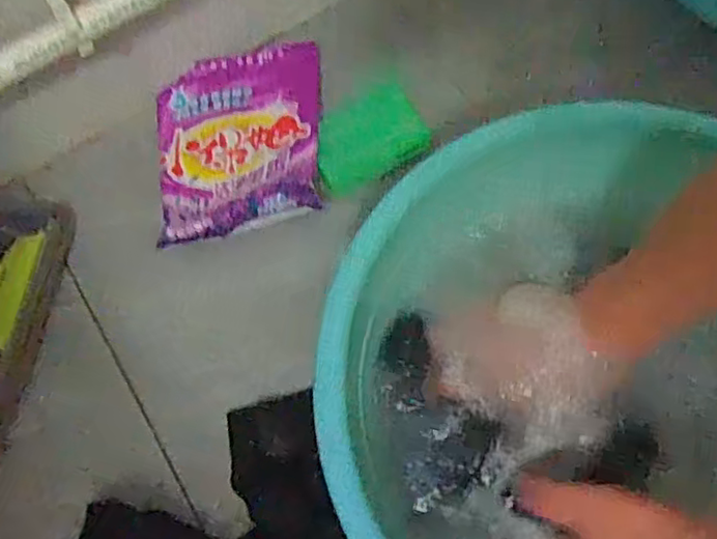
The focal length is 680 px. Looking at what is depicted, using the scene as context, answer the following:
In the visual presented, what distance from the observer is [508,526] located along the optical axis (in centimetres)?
44.3

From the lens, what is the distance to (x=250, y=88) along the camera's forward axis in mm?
655

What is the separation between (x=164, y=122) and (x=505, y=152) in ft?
1.088

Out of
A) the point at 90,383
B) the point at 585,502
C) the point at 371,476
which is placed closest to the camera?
the point at 585,502

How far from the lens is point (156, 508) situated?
1.766 ft

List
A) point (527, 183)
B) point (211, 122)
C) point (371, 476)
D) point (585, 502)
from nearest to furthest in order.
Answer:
1. point (585, 502)
2. point (371, 476)
3. point (527, 183)
4. point (211, 122)

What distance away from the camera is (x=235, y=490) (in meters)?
0.542

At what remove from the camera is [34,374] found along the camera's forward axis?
563 mm

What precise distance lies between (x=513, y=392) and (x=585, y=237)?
0.134m

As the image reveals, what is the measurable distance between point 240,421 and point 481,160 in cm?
28.6

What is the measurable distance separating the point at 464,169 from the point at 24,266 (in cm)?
37.7

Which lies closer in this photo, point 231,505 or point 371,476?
point 371,476

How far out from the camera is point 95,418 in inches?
22.25

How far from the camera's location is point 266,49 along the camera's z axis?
2.218ft

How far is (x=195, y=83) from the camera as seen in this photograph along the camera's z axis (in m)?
0.660

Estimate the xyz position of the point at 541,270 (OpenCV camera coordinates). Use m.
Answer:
(0.141, 0.000, 0.527)

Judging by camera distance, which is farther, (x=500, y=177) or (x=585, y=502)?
(x=500, y=177)

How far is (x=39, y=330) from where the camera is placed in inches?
22.53

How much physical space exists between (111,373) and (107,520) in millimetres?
118

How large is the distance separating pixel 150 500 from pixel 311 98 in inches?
14.78

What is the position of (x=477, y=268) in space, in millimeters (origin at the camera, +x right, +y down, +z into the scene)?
(93, 0, 535)

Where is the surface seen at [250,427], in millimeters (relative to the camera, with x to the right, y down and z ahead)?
(-89, 130, 563)

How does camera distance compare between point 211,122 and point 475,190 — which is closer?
point 475,190
